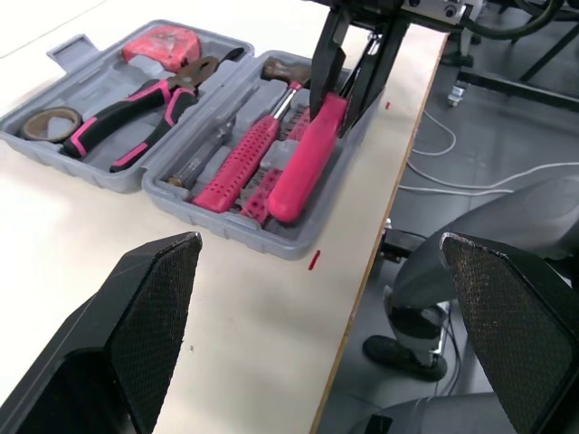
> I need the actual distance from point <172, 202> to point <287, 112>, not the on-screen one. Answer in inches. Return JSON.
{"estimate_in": 5.0}
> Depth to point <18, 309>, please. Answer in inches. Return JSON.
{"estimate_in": 7.5}
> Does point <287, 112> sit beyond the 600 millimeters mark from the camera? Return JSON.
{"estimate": false}
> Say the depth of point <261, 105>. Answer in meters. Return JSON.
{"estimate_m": 0.295}
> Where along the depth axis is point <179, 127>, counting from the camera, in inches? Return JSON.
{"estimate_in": 10.7}
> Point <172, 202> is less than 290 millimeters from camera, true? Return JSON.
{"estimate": true}
